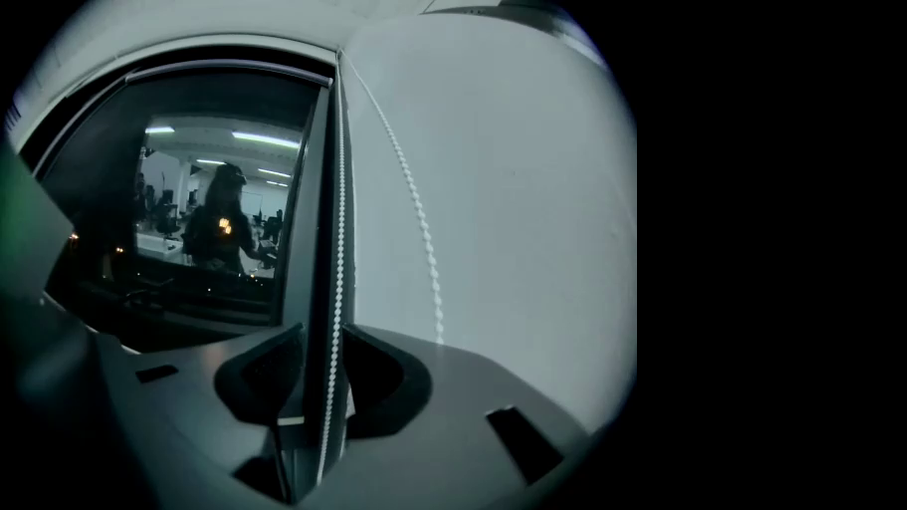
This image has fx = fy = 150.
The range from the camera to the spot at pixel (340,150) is 198 millimetres.
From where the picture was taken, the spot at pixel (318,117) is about 242 millimetres away.
